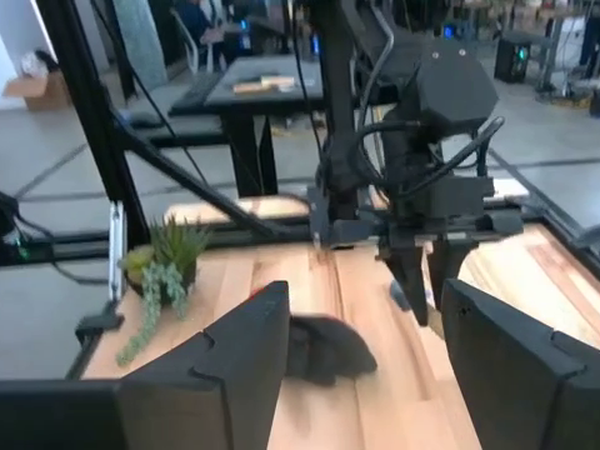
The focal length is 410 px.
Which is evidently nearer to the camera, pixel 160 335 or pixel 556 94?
pixel 160 335

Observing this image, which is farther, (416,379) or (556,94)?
(556,94)

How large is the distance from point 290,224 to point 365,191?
15.4 centimetres

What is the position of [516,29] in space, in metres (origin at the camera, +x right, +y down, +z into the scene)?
(2.845, -2.565, 5.071)

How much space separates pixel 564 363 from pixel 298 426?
16.46 inches

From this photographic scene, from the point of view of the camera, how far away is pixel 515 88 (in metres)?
4.81

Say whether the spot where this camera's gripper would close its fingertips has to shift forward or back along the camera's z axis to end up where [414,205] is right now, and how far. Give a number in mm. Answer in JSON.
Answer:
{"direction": "forward", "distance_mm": 229}

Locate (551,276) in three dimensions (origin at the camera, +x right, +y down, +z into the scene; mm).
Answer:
(386, 79, 588)

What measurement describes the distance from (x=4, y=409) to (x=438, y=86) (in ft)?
1.07

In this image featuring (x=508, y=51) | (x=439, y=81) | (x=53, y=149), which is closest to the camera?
(x=439, y=81)

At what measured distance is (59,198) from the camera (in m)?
3.05

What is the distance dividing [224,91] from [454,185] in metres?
0.95

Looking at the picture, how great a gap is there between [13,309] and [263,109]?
1714 mm

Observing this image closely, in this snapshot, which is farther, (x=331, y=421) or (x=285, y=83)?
(x=285, y=83)

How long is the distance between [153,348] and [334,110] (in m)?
0.42

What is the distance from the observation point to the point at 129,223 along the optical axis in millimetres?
683

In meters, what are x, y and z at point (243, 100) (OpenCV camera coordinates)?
(-0.147, -0.328, 1.081)

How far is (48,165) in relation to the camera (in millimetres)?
3647

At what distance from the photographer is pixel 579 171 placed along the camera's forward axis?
9.147 ft

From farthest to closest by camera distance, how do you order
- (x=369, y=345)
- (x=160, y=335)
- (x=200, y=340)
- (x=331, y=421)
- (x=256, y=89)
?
1. (x=256, y=89)
2. (x=160, y=335)
3. (x=369, y=345)
4. (x=331, y=421)
5. (x=200, y=340)

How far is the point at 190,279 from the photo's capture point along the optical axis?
0.61 meters

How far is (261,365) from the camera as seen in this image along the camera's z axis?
0.08 metres

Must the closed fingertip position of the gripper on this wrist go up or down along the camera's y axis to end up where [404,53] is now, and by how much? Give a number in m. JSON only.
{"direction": "up", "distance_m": 0.191}

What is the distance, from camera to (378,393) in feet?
1.48

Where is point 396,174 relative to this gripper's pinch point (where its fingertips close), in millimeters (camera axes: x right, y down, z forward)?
(70, -65, 256)

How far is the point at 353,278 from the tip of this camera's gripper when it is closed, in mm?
533

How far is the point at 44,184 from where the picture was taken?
10.832ft
